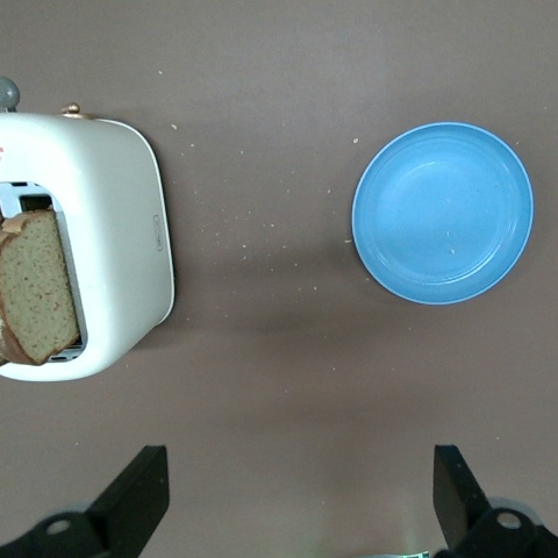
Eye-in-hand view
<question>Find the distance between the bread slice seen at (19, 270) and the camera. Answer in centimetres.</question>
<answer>31.3 centimetres.</answer>
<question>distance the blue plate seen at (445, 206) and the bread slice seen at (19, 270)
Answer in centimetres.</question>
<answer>40.5 centimetres.</answer>
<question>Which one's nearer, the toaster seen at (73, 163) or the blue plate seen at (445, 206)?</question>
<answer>The toaster.</answer>
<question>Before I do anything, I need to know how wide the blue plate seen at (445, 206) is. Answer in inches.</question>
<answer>7.8 inches.</answer>
